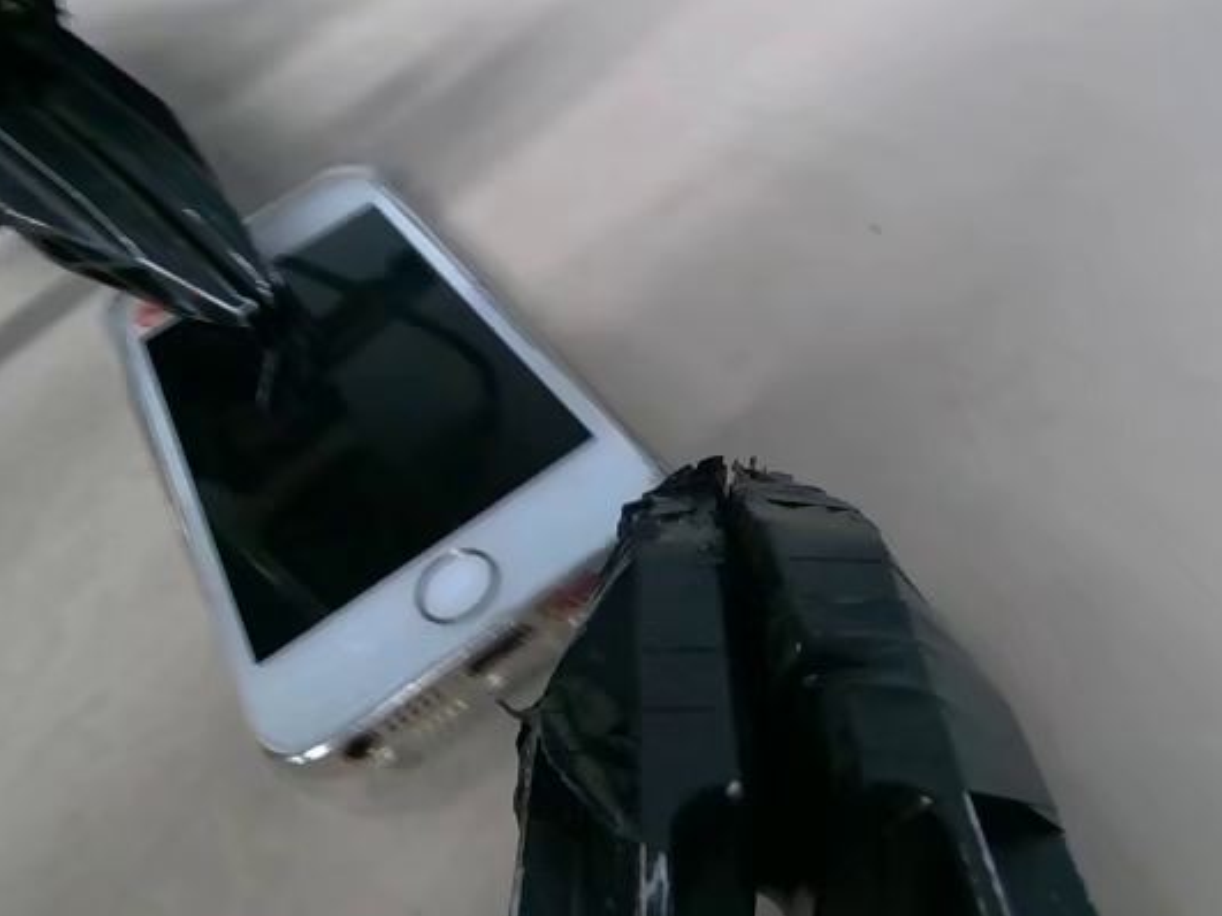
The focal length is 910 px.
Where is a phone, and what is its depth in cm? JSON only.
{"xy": [475, 523], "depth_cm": 11.8}
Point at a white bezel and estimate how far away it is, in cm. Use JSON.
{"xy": [327, 680], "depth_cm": 11.0}
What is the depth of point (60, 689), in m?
0.128
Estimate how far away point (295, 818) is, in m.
0.107
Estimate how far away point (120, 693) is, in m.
0.124
